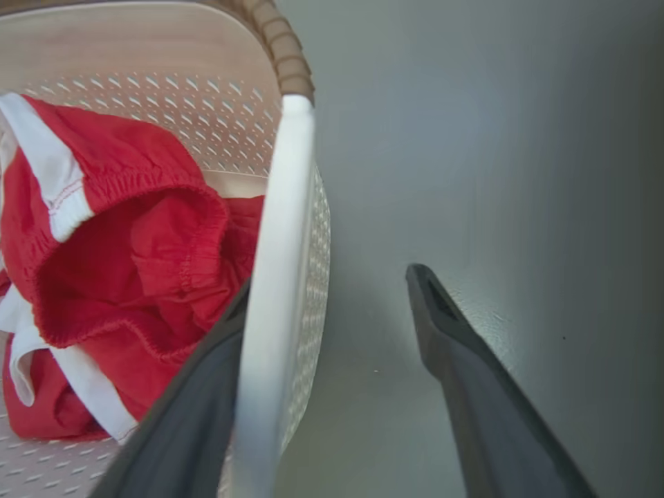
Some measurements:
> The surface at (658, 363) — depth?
About 6.1 inches
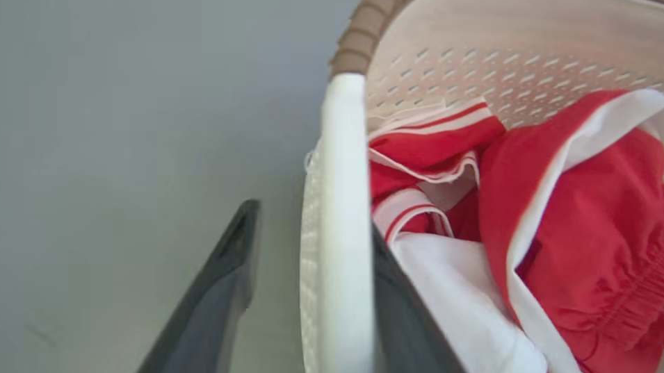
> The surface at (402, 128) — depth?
About 7.2 inches
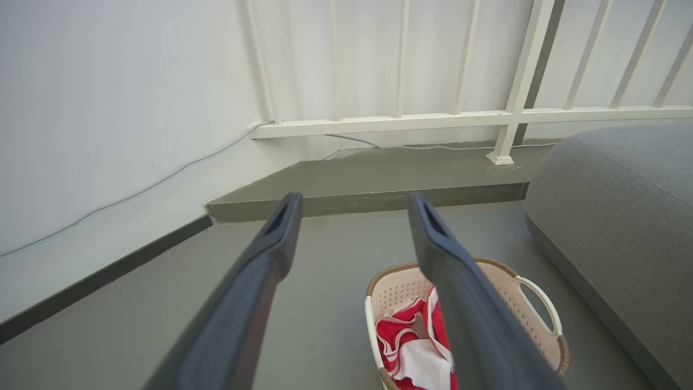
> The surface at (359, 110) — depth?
About 41.9 inches
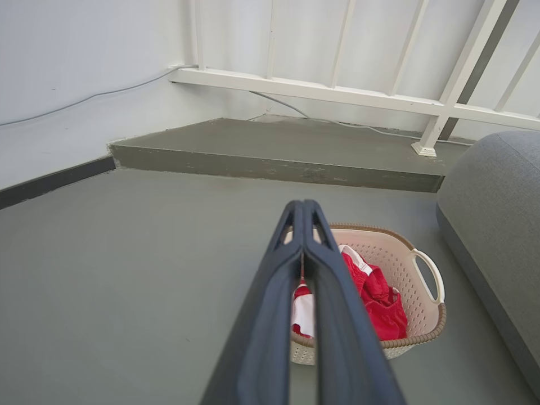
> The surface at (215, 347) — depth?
About 19.2 inches
